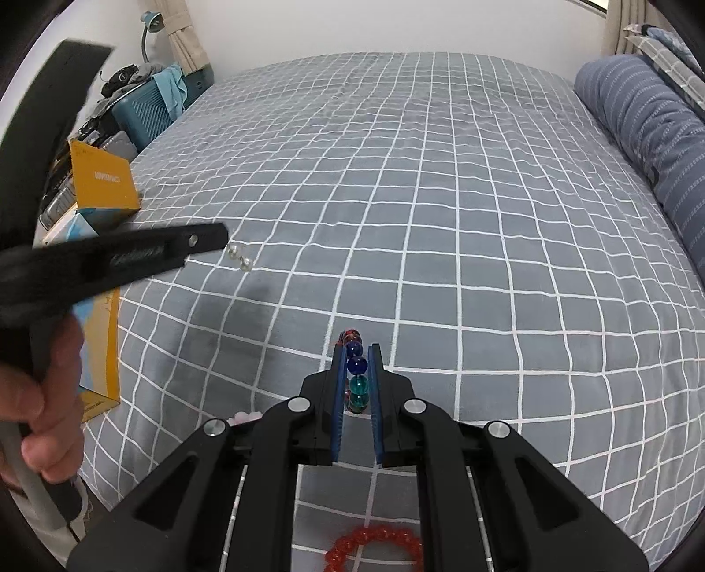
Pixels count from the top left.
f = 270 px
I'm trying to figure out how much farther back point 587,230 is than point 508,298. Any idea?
3.5 cm

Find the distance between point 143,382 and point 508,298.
35.7 cm

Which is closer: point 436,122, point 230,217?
point 230,217

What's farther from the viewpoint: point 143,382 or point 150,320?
point 150,320

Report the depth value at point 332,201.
30.8 cm

